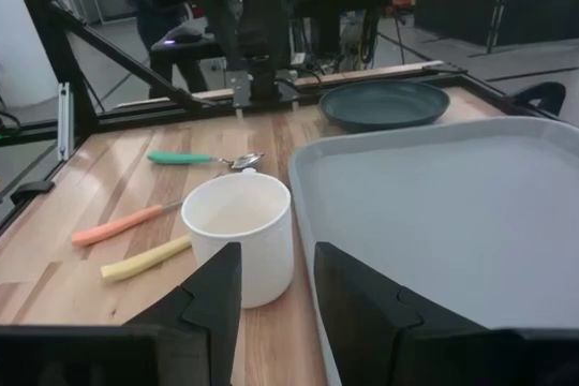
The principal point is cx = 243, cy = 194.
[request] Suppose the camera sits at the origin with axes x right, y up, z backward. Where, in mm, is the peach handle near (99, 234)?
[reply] [-168, -46, -401]
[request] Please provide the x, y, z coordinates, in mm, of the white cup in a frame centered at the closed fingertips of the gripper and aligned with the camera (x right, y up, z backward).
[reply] [-17, 6, -205]
